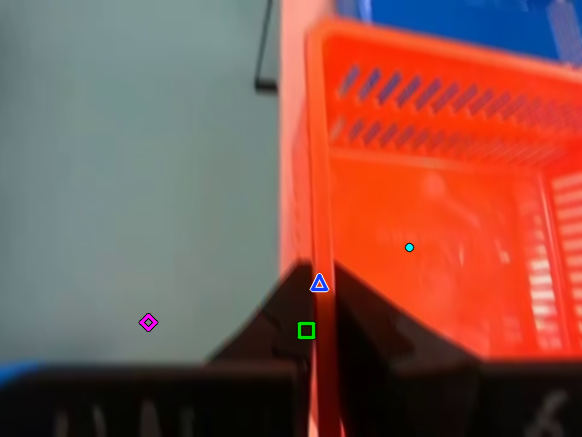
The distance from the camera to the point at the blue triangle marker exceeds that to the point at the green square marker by 2cm.
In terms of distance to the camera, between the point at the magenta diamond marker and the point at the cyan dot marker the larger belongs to the point at the magenta diamond marker.
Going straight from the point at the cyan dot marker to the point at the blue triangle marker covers 10cm.
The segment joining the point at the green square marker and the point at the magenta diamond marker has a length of 26cm.
